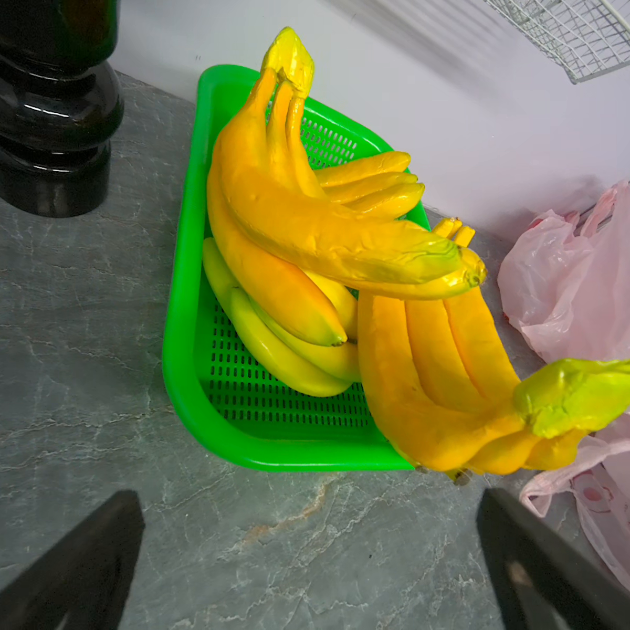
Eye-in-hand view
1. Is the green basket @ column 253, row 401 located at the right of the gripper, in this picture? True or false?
False
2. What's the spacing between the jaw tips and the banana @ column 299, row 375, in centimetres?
18.9 cm
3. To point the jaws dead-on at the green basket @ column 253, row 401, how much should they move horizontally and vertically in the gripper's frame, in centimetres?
4.2 cm to the left, 11.8 cm down
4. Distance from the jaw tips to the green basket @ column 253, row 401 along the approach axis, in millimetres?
180 mm
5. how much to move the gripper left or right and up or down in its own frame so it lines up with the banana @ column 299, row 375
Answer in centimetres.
0.2 cm to the left, 8.4 cm down
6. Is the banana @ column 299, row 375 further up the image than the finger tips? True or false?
True
